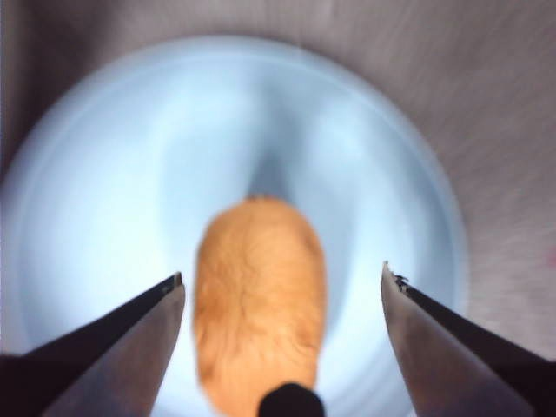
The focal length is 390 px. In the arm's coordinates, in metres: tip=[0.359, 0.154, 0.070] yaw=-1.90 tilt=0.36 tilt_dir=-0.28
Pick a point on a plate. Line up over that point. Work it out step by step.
Plate: pixel (194, 125)
Spot straight below the gripper: (284, 282)
Error right in the image ~ -0.041 m
Error up in the image ~ 0.061 m
Image right, in the arm's axes = (cos(yaw), sin(yaw)) = (cos(-1.90), sin(-1.90)) = (-0.323, -0.946)
Image up, in the arm's axes = (-sin(yaw), cos(yaw)) = (0.946, -0.323)
Move = error right * image right + error up * image up = -0.041 * (-0.323, -0.946) + 0.061 * (0.946, -0.323) = (0.071, 0.019) m
New position = tip + move = (0.359, 0.154) + (0.071, 0.019) = (0.430, 0.173) m
Length of the move = sqrt(0.071**2 + 0.019**2) = 0.073 m
Lined up before the move (within 0.02 m)? 0.073 >= 0.02, so no
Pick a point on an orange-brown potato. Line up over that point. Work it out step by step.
Orange-brown potato: pixel (261, 284)
Spot straight below the gripper: (284, 282)
Error right in the image ~ -0.007 m
Error up in the image ~ 0.000 m
Image right, in the arm's axes = (cos(yaw), sin(yaw)) = (cos(-1.90), sin(-1.90)) = (-0.323, -0.946)
Image up, in the arm's axes = (-sin(yaw), cos(yaw)) = (0.946, -0.323)
Move = error right * image right + error up * image up = -0.007 * (-0.323, -0.946) + 0.000 * (0.946, -0.323) = (0.002, 0.007) m
New position = tip + move = (0.359, 0.154) + (0.002, 0.007) = (0.361, 0.161) m
Length of the move = sqrt(0.002**2 + 0.007**2) = 0.007 m
Lined up before the move (within 0.02 m)? 0.007 < 0.02, so yes
